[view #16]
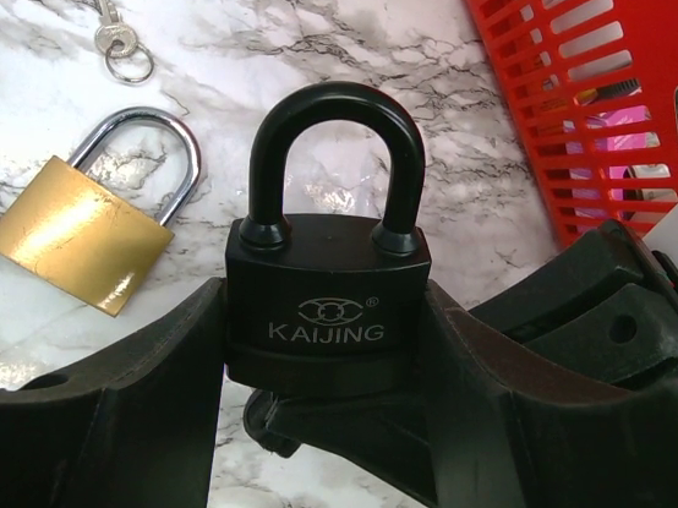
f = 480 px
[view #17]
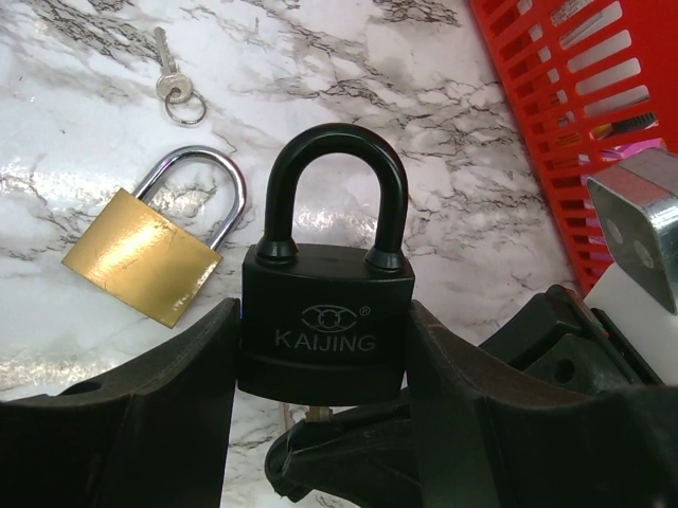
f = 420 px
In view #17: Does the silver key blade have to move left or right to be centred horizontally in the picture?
Right
